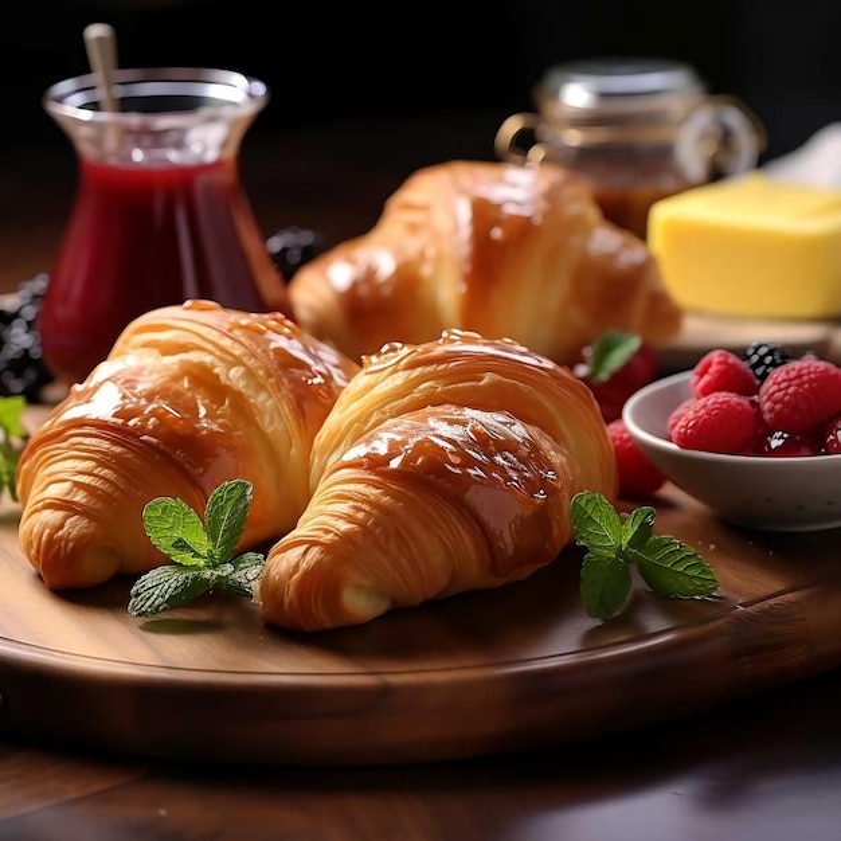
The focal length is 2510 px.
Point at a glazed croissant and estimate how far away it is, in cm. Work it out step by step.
Pixel: (485, 266)
Edge pixels: (297, 272), (654, 263)
Size in the image = √((654 − 297)² + (272 − 263)²) = 357 px
Actual size ≈ 12.2 cm
Distance from the camera = focal length × actual size / size in the image = 2510 × 12.2 / 357 = 85.8 cm
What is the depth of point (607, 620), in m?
0.646
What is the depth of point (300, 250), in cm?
91.6
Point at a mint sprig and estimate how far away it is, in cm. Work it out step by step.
Pixel: (628, 551)
Edge pixels: (572, 524), (712, 593)
Size in the image = √((712 − 572)² + (593 − 524)²) = 156 px
Actual size ≈ 4.1 cm
Distance from the camera = focal length × actual size / size in the image = 2510 × 4.1 / 156 = 66.0 cm
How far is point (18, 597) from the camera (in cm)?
66.7
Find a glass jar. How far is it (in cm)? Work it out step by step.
Pixel: (152, 207)
Edge pixels: (79, 379), (198, 70)
Size in the image = √((198 − 79)² + (379 − 70)²) = 331 px
Actual size ≈ 10.6 cm
Distance from the camera = focal length × actual size / size in the image = 2510 × 10.6 / 331 = 80.4 cm
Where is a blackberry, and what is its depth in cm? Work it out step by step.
Pixel: (293, 249)
Edge pixels: (272, 261), (320, 234)
Size in the image = √((320 − 272)² + (261 − 234)²) = 55 px
Actual size ≈ 2.0 cm
Distance from the camera = focal length × actual size / size in the image = 2510 × 2.0 / 55 = 91.3 cm
